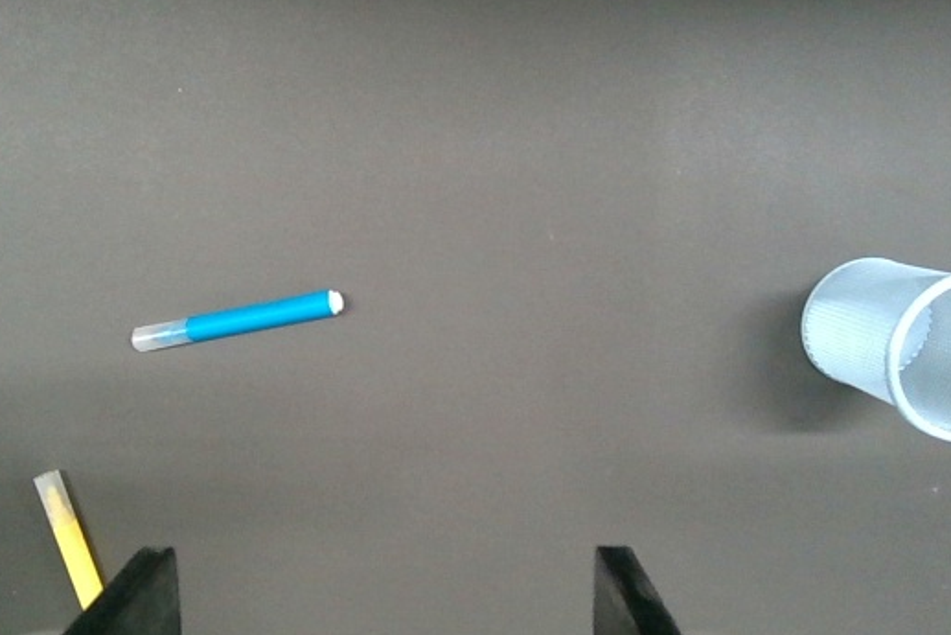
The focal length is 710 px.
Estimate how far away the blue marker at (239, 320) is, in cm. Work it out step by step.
Real span: about 13.7 cm
Edges: (131, 342), (342, 300)
Span in the image = sqrt((342 - 131)^2 + (342 - 300)^2) = 215 px
Distance from the camera = focal length * real span / span in the image = 710 * 13.7 / 215 = 45.2 cm
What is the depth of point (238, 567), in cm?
47.6
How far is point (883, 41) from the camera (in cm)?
42.4
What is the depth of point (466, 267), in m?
0.44
